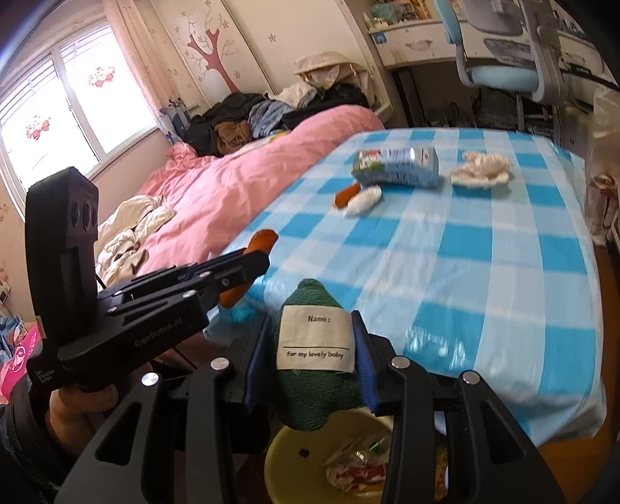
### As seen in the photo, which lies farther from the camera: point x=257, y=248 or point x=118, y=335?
Point x=257, y=248.

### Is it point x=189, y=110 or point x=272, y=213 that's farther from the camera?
Point x=189, y=110.

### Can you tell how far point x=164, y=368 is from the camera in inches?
11.9 inches.

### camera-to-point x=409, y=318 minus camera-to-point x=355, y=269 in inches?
-2.5 inches.

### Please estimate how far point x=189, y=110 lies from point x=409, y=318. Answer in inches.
74.7 inches.

